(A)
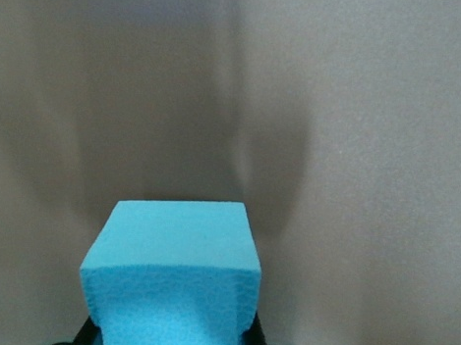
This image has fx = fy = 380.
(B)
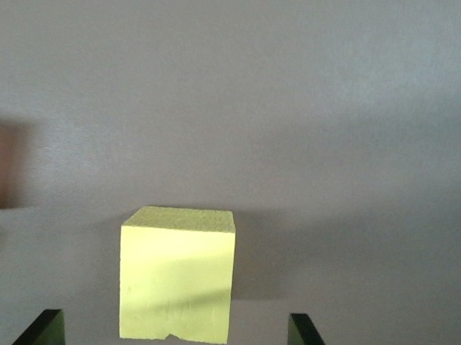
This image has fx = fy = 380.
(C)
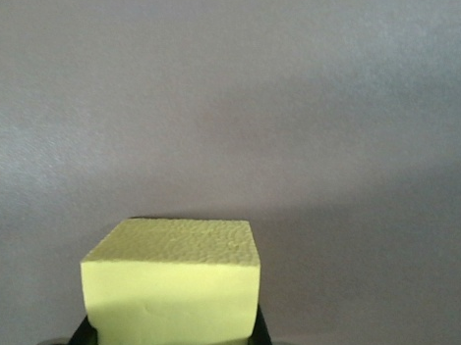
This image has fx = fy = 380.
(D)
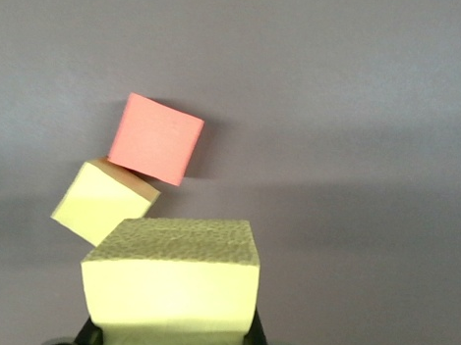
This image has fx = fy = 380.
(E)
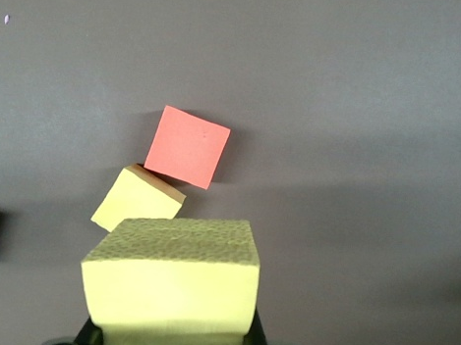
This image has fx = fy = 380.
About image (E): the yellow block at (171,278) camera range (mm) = 121
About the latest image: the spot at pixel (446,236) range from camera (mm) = 433
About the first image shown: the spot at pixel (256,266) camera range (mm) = 122
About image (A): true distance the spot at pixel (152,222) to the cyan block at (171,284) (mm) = 34
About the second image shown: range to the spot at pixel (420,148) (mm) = 253
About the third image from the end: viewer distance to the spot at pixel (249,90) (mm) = 175
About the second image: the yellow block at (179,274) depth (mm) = 196
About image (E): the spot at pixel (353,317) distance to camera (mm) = 436
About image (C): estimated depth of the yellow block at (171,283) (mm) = 124
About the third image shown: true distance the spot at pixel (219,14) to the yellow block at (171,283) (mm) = 118
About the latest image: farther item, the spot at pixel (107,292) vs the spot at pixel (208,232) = spot at pixel (208,232)
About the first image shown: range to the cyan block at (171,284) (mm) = 120
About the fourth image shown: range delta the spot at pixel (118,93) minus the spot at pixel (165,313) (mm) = 237
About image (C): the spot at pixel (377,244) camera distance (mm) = 184
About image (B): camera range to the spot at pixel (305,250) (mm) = 256
